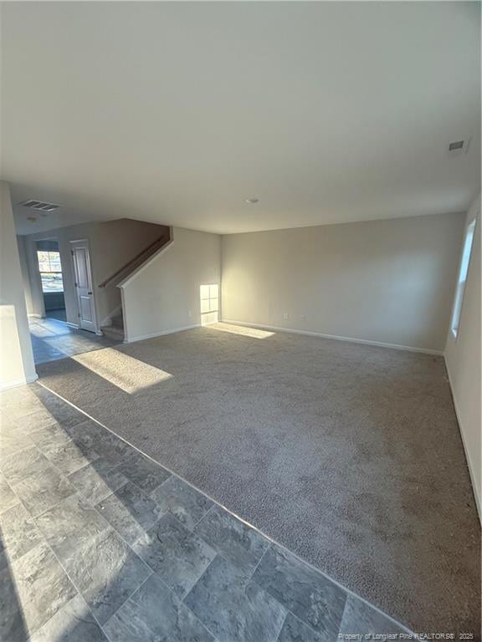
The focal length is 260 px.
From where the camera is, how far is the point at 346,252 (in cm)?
526

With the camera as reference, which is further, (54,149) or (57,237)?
(57,237)

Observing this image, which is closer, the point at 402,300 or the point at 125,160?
the point at 125,160

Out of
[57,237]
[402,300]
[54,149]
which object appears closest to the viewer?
[54,149]

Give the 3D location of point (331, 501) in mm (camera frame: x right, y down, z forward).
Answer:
(605, 1201, 1728)

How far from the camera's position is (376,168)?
7.94 ft

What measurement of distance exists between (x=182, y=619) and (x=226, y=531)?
1.39 ft

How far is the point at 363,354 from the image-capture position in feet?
15.2

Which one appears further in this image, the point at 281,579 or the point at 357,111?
the point at 357,111

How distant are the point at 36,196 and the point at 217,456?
4.03 m

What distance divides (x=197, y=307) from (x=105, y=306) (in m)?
2.12

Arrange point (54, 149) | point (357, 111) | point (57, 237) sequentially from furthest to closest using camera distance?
1. point (57, 237)
2. point (54, 149)
3. point (357, 111)

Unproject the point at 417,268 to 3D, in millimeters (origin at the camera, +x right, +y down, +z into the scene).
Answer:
(3112, -924, 4582)

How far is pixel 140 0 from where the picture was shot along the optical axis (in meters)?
0.92

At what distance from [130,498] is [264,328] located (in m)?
5.14

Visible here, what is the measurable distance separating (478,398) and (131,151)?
134 inches

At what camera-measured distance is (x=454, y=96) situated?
4.72 ft

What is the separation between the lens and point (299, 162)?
2.31 metres

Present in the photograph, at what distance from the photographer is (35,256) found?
7.36m

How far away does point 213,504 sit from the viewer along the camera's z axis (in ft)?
5.52

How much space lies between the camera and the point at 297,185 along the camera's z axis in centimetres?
290

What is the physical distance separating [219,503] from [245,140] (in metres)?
2.55

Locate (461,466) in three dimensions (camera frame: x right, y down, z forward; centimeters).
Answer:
(175, 115, 206)
